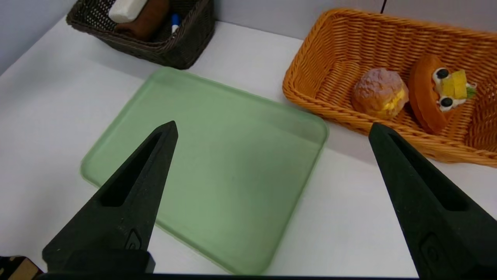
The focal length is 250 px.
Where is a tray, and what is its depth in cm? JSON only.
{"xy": [251, 141], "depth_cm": 42.6}
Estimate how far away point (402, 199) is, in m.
0.09
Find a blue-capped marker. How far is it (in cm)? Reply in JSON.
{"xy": [175, 18], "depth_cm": 58.0}
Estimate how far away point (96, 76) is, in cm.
57.4
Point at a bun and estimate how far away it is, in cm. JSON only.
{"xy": [380, 94], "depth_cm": 35.4}
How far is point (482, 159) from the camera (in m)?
0.28
